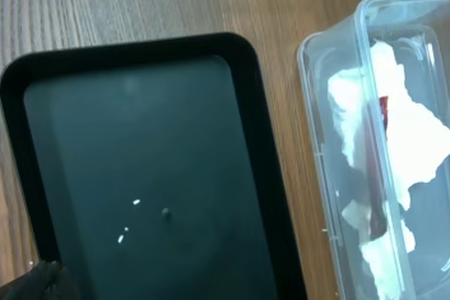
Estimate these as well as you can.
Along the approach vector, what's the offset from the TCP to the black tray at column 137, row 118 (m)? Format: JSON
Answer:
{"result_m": 0.24}
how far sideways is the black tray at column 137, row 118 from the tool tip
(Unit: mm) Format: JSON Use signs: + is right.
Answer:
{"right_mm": -113}
